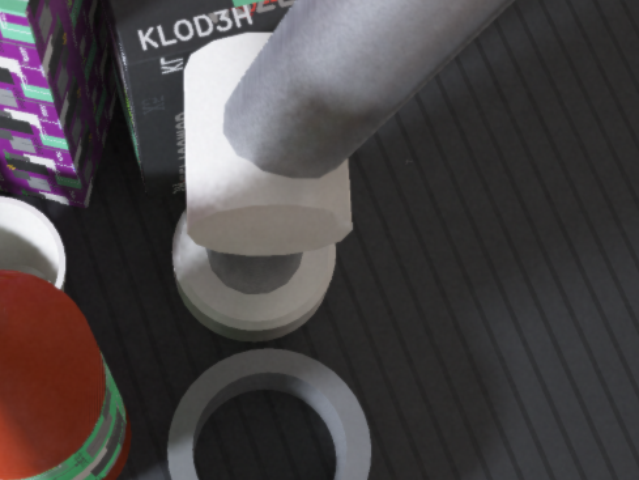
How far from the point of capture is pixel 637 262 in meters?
0.65

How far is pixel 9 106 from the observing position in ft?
1.67

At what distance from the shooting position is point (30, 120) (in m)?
0.52

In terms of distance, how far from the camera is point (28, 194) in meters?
0.62

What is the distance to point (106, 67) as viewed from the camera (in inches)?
23.62

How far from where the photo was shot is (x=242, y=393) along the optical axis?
1.985 ft

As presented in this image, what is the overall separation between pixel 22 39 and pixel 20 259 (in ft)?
0.63

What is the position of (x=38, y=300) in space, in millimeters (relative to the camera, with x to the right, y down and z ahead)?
(-100, 21, 397)

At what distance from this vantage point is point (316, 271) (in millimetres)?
594

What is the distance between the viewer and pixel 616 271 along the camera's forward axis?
647 mm

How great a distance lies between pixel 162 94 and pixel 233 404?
0.596 ft

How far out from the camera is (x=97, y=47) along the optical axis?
22.26 inches

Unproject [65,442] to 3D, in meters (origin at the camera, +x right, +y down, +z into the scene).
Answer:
(-0.094, 0.075, 0.414)

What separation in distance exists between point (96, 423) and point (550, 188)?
32.6 cm

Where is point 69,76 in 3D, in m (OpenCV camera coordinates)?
(-0.115, -0.075, 0.516)
